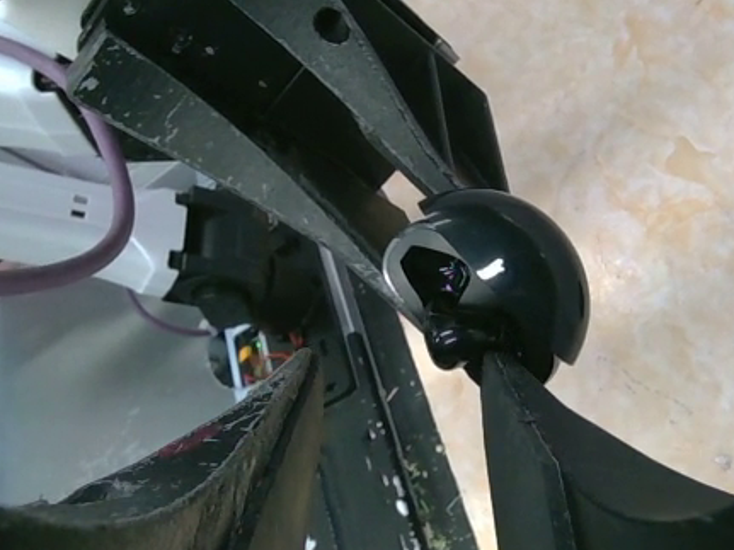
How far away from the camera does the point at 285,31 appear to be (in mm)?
164

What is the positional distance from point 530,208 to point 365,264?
5.5 cm

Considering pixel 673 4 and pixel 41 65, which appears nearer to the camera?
pixel 41 65

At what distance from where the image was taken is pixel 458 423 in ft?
1.56

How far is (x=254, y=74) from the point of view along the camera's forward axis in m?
0.19

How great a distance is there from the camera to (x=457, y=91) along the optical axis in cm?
20.1

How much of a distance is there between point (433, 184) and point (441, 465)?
0.35 meters

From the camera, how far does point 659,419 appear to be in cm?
40.0

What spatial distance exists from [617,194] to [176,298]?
32.6cm

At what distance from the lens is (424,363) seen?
1.669 feet

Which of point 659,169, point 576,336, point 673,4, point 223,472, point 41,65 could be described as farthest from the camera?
point 673,4

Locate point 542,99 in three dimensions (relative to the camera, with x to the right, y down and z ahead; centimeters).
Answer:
(14.2, -14.2, 52.9)

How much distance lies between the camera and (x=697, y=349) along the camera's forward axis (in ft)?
1.31

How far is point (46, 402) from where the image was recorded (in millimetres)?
746

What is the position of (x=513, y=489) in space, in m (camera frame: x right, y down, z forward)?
(0.022, 0.033, 0.100)

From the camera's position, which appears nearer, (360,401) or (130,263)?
(130,263)

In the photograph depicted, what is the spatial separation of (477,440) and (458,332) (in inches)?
13.31

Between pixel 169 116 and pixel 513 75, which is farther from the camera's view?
pixel 513 75

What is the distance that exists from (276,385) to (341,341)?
0.44 m

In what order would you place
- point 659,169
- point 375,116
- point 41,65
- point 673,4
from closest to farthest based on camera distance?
1. point 375,116
2. point 41,65
3. point 659,169
4. point 673,4

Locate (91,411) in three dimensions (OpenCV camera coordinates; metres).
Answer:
(-0.279, 0.138, 0.700)

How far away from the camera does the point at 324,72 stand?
166mm

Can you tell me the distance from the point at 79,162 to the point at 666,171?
0.39m
